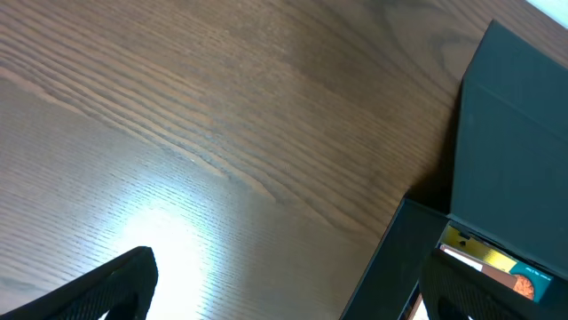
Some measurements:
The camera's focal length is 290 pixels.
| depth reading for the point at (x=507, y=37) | 35.1 cm |
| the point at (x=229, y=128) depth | 31.9 cm |
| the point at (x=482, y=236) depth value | 28.4 cm |
